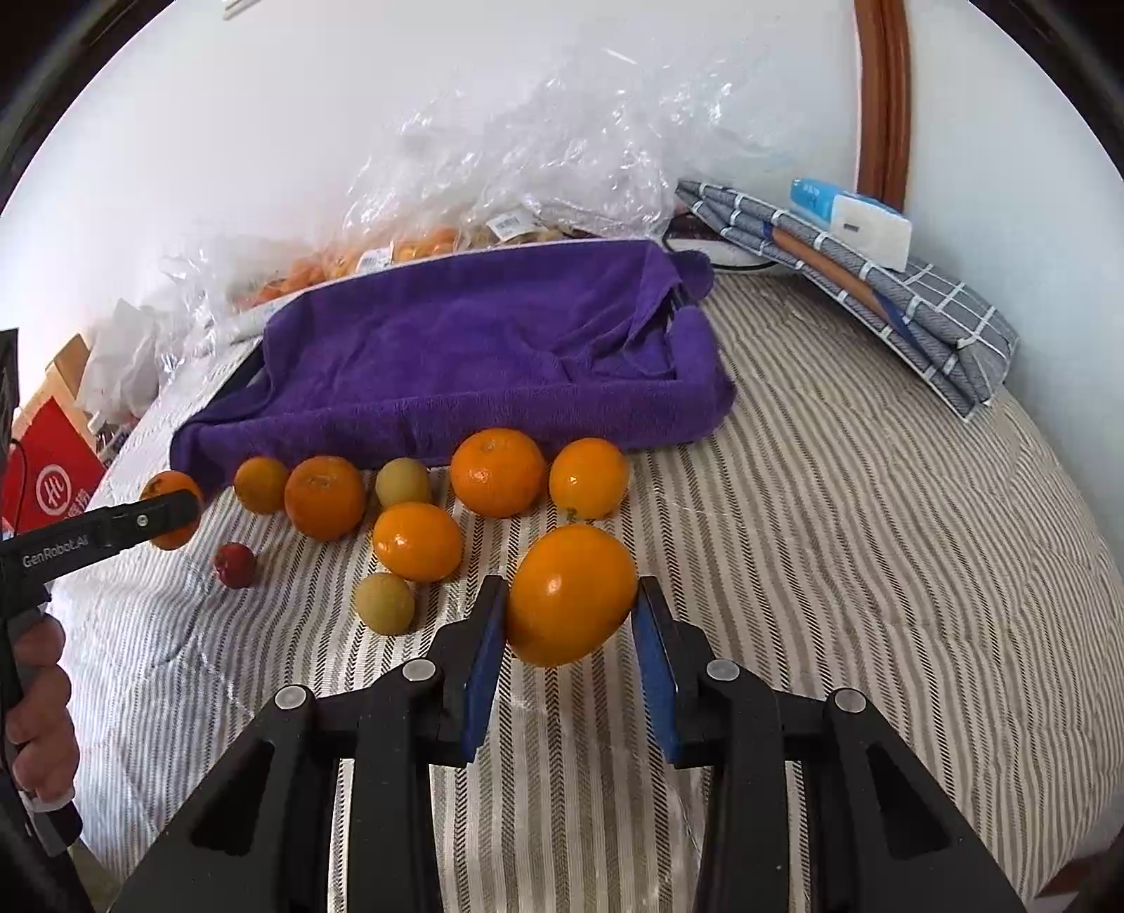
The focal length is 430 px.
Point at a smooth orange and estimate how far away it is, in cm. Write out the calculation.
Location: (570, 594)
Opposite edges: (519, 564), (614, 631)
Apparent size = sqrt((614 - 519)^2 + (631 - 564)^2) = 116 px
Physical size: about 2.9 cm
Depth = focal length * physical size / apparent size = 430 * 2.9 / 116 = 10.8 cm
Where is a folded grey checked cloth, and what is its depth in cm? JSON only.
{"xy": [877, 296], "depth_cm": 22.3}
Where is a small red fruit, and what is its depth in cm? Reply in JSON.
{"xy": [236, 564], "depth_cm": 16.3}
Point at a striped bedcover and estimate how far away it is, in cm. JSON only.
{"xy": [842, 562], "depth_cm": 15.3}
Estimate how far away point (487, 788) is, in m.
0.112
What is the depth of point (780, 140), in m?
0.375
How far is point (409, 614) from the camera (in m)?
0.149
